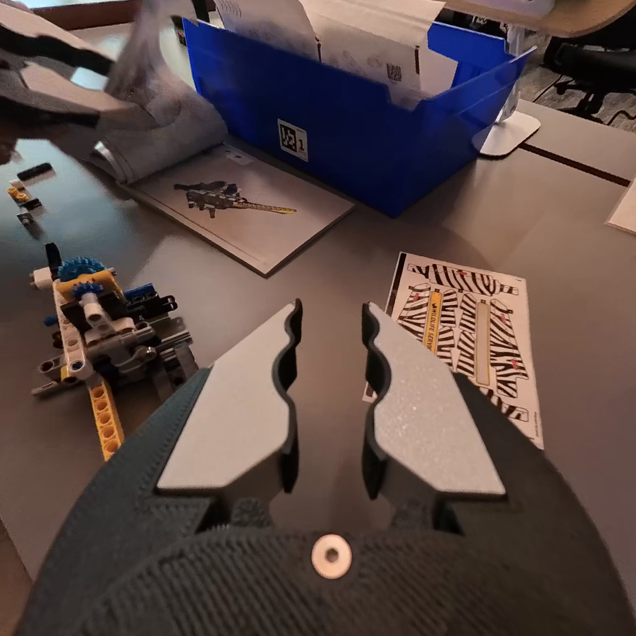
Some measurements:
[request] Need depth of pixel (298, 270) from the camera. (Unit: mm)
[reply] 265 millimeters.
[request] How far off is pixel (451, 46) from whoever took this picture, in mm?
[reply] 365 millimeters.
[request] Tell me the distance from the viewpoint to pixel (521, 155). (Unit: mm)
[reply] 404 millimeters.
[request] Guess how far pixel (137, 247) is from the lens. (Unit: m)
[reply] 0.276 meters.
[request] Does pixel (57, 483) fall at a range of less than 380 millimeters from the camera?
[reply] Yes.
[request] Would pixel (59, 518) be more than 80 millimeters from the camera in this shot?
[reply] Yes.
